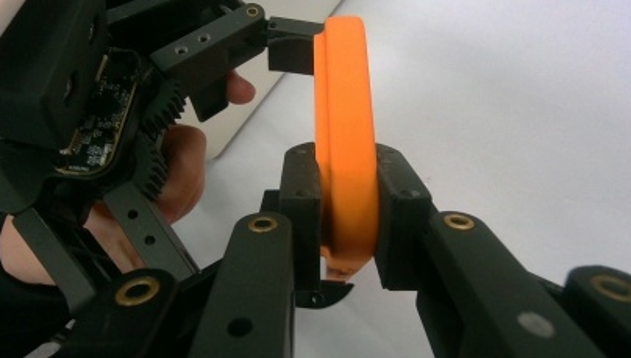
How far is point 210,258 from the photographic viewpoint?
303 millimetres

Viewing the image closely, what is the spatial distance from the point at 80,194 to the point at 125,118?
0.107 ft

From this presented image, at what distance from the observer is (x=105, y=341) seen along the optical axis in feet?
0.160

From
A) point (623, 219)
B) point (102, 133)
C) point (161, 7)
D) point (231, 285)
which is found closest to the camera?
point (231, 285)

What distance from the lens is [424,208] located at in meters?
0.075

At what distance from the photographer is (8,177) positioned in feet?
0.358

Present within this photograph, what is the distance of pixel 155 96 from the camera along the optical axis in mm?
125

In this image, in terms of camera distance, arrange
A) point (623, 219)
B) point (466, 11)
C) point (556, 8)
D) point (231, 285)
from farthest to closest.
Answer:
point (466, 11)
point (556, 8)
point (623, 219)
point (231, 285)

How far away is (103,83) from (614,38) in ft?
0.954

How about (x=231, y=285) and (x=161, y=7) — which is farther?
(x=161, y=7)

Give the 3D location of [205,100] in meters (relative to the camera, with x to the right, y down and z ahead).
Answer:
(-0.052, -0.037, 0.159)

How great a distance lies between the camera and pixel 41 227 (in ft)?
0.355

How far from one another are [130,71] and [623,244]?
25.7 cm

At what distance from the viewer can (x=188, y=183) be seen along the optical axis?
16.7 cm

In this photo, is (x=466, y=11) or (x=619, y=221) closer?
(x=619, y=221)

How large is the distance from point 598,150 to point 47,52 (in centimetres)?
27.0

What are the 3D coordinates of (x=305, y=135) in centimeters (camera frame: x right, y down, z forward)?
(-0.9, -3.8, 29.8)

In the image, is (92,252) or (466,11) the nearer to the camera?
(92,252)

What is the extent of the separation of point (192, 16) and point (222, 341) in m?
0.150

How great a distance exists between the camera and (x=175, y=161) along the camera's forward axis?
166 millimetres

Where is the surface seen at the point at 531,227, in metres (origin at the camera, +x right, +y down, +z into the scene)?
(0.133, 0.030, 0.207)

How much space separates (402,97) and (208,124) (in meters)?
0.165

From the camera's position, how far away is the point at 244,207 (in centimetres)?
30.3
